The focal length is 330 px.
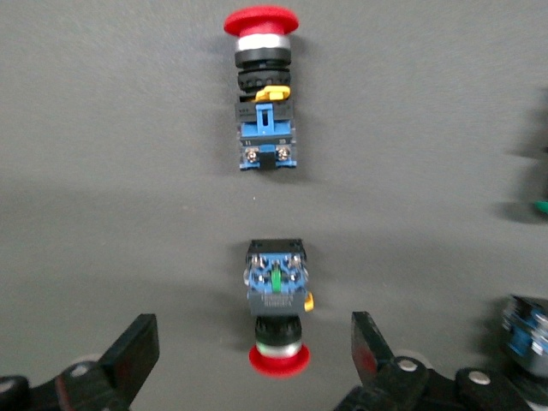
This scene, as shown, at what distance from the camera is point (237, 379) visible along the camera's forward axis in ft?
0.786

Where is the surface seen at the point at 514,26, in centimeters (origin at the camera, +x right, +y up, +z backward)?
(13.3, 10.3, -18.5)

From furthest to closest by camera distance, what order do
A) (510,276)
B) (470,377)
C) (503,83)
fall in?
(510,276), (503,83), (470,377)

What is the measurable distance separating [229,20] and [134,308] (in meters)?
0.191

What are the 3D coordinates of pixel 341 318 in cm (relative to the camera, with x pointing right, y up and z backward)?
(4.4, -7.5, -22.7)

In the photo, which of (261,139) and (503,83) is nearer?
(261,139)

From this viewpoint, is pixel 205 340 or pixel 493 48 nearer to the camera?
pixel 493 48

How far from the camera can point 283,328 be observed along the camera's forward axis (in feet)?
0.662

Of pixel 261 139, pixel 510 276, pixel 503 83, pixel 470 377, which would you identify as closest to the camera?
pixel 470 377

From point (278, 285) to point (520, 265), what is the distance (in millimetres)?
159

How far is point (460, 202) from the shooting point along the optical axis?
0.207 metres

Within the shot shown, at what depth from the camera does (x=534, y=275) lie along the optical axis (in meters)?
0.216

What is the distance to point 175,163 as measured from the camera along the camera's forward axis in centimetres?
20.7

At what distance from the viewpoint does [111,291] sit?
227 millimetres

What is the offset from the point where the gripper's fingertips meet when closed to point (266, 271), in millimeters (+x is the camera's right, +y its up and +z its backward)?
(5, 26, -29)

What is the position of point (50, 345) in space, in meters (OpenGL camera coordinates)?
(-0.164, -0.098, -0.237)

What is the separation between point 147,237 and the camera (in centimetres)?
21.8

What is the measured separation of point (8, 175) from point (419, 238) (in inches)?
10.52

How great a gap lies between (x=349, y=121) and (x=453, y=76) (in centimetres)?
6.4

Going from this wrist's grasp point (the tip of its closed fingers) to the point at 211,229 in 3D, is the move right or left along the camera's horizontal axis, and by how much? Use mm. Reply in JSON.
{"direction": "left", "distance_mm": 32}

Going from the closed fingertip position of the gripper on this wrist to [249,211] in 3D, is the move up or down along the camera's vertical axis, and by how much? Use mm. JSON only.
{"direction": "up", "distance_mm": 61}

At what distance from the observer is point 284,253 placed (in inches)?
7.57

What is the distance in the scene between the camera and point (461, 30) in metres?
0.186

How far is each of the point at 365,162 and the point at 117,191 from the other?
15.7cm

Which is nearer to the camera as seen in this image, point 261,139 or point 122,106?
point 261,139

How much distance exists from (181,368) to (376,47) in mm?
248

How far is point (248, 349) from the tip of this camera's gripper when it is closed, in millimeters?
80
